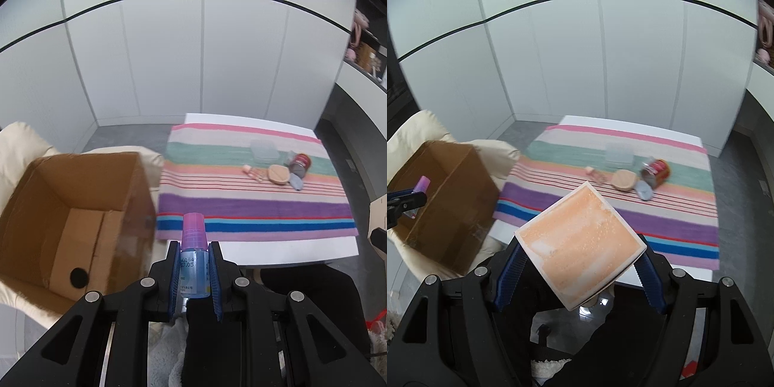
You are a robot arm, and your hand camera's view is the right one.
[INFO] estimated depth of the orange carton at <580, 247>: 8.4 centimeters.
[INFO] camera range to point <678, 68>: 75.1 centimeters.
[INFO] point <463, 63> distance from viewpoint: 83.5 centimeters.
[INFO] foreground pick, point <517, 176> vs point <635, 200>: Point <635, 200>.
